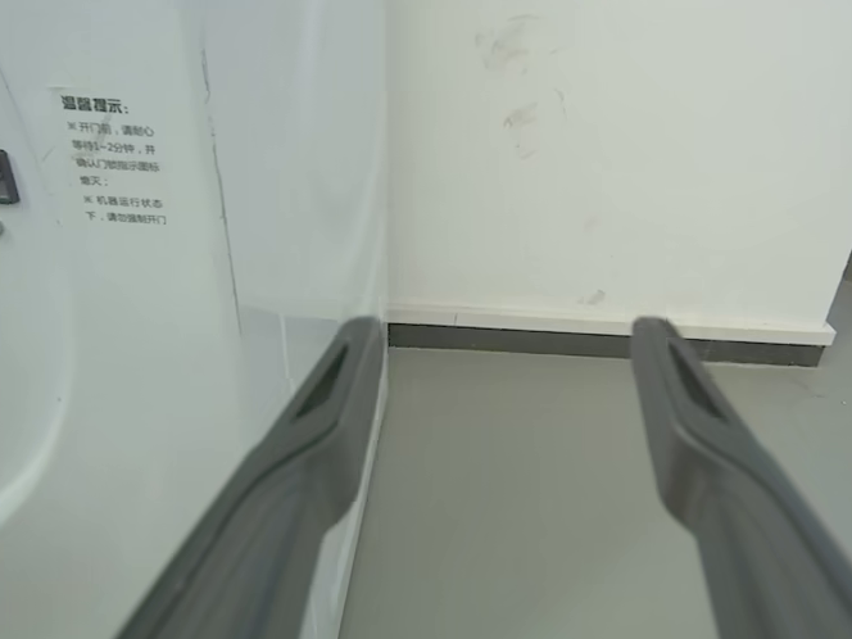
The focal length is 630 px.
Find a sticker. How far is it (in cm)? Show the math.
Pixel: (117, 144)
Opposite edges: (107, 95), (115, 227)
Size in the image = √((115 - 107)² + (227 - 95)²) = 132 px
Physical size ≈ 4.9 cm
Distance from the camera = focal length · physical size / size in the image = 630 · 4.9 / 132 = 23.4 cm
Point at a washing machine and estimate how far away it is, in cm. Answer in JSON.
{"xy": [31, 45], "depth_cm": 20.7}
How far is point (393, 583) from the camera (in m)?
0.652
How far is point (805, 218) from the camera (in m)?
0.929
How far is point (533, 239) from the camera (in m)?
0.935
